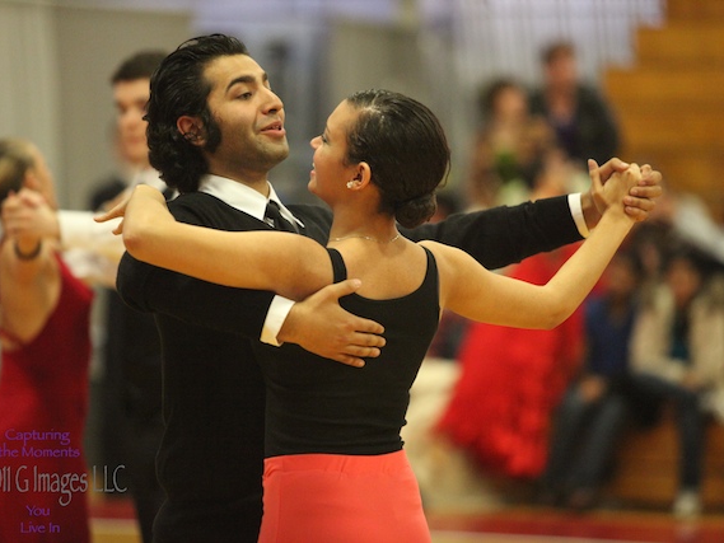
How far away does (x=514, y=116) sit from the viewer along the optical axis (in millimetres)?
16392

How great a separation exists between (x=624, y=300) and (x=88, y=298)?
6935 millimetres

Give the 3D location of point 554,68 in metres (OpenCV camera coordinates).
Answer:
(1.23, -1.31, 16.35)

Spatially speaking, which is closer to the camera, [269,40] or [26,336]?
[26,336]

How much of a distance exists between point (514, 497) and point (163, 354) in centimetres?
893

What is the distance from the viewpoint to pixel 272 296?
4.66 metres

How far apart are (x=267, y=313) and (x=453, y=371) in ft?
32.2

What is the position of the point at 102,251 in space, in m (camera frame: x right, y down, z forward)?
(-0.72, -0.06, 7.08)

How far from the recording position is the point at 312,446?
15.2ft

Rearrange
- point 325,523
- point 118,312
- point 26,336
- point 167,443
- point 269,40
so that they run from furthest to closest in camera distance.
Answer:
point 269,40 > point 118,312 > point 26,336 > point 167,443 > point 325,523

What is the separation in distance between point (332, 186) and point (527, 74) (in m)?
15.5

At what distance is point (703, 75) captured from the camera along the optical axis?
18.8 metres

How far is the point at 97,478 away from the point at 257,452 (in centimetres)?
944

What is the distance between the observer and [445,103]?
19.7 m

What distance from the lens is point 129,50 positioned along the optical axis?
15013mm

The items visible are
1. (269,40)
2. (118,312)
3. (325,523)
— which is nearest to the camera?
(325,523)

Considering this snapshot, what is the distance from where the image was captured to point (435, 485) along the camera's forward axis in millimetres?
13907

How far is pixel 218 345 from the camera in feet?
17.4

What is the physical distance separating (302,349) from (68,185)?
10.5 m

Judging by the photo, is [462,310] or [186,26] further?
[186,26]

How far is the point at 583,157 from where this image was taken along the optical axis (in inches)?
634

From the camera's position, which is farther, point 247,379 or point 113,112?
point 113,112

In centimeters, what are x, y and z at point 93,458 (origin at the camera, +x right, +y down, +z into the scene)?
(-155, 108, 1473)
